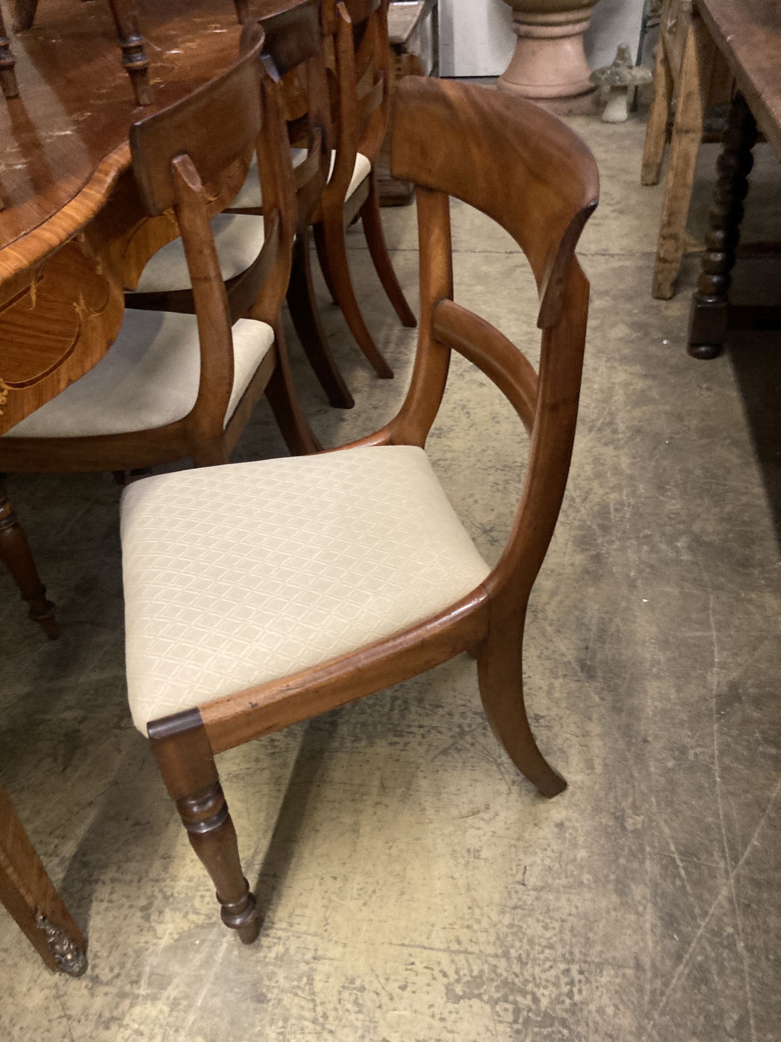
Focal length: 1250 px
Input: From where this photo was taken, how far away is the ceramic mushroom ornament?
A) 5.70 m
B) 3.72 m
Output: B) 3.72 m
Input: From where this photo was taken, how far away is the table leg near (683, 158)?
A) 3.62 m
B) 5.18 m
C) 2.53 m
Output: C) 2.53 m
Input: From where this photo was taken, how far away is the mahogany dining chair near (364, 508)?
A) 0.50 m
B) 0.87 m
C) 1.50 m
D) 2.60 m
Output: C) 1.50 m
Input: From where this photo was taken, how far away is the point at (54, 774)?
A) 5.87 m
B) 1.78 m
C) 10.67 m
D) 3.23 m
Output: B) 1.78 m
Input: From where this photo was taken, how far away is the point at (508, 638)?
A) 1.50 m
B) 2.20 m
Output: A) 1.50 m
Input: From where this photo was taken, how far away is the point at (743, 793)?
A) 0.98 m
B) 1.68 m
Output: B) 1.68 m
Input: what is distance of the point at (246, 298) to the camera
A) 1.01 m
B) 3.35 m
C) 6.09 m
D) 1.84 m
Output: D) 1.84 m
